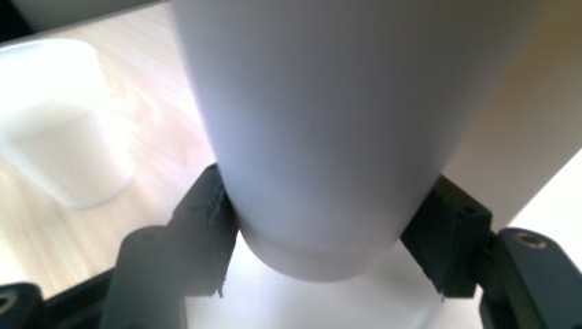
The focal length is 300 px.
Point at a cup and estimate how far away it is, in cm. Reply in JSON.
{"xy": [61, 140], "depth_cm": 16.6}
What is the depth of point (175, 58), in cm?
36.9
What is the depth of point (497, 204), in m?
0.09
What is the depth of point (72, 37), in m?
0.42
